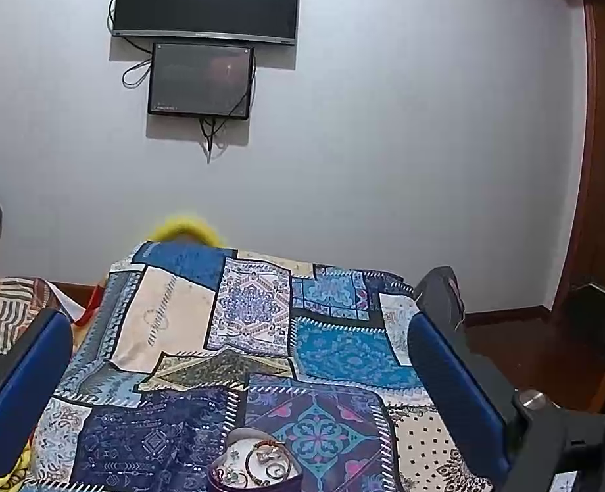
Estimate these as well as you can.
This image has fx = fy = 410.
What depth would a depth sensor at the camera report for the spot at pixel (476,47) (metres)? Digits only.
1.64
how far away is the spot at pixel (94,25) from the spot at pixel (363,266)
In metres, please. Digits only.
1.58
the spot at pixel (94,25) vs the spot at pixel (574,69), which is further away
spot at pixel (574,69)
